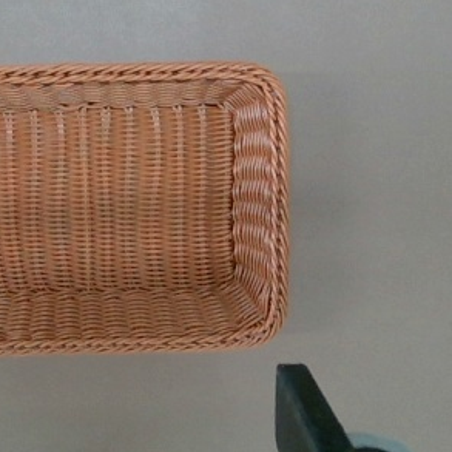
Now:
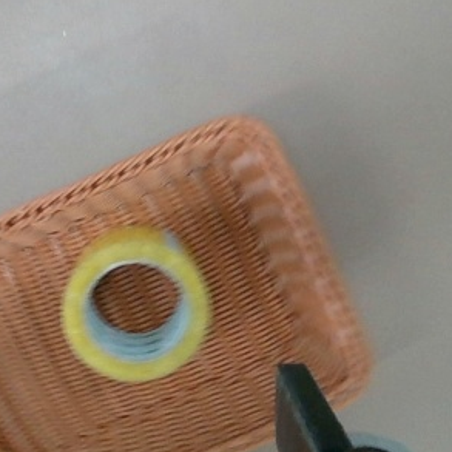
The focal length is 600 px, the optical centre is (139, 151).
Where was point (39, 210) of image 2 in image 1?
[66, 74]
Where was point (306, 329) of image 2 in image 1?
[242, 276]
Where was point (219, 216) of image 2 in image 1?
[207, 152]
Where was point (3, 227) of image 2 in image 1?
[29, 76]
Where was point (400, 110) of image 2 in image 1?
[393, 129]
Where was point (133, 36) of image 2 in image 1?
out of view
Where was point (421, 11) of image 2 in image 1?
[446, 54]
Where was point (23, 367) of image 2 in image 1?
out of view
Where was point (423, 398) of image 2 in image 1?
hidden
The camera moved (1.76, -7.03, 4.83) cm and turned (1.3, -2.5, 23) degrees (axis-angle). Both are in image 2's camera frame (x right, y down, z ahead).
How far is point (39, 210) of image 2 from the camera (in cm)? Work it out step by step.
Match in image 1: (66, 74)
Lens distortion: small
Corrected for the turn = (66, 74) rotated by (-1.3, 2.5, -23) degrees = (71, 117)
Disparity in y = 117 - 210 = -93 px
Pixels from centre = 117 - 151 = -34 px
Depth = (focal length * move down - pixels from centre * move ahead) / disparity = (600 * (-7.03) - (-34) * 4.83) / (-93) = (-4218 - (-164.22)) / (-93) = -4053.78 / (-93) = 43.6 cm
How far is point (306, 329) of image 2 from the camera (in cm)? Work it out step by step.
Match in image 1: (242, 276)
Lens distortion: small
Corrected for the turn = (242, 276) rotated by (-1.3, 2.5, -23) degrees = (313, 235)
Disparity in y = 235 - 329 = -94 px
Pixels from centre = 235 - 151 = 84 px
Depth = (focal length * move down - pixels from centre * move ahead) / disparity = (600 * (-7.03) - 84 * 4.83) / (-94) = (-4218 - 405.72) / (-94) = -4623.72 / (-94) = 49.2 cm
